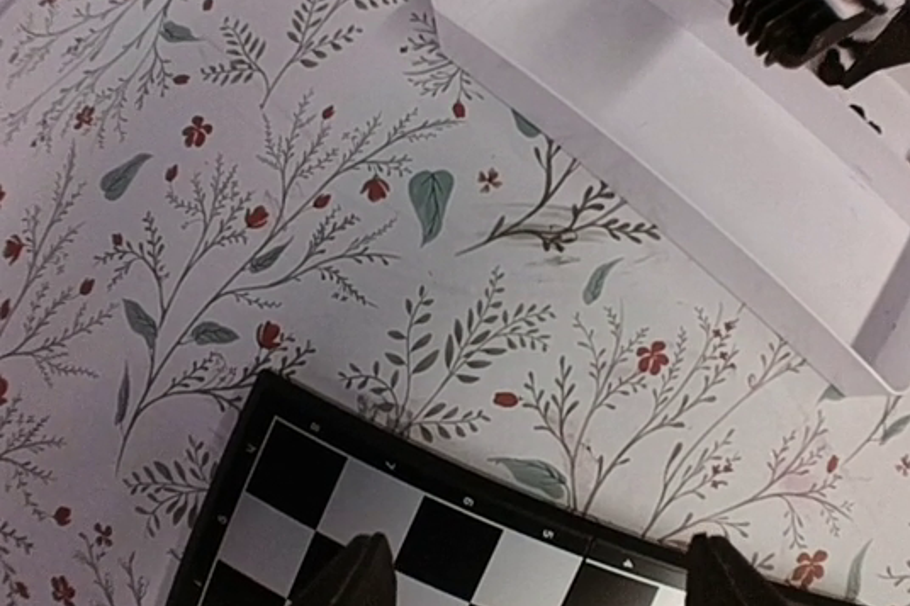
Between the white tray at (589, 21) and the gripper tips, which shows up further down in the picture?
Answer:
The gripper tips
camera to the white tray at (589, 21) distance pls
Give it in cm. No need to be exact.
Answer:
Around 27 centimeters
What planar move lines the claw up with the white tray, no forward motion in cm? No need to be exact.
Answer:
Right: 2 centimeters and up: 8 centimeters
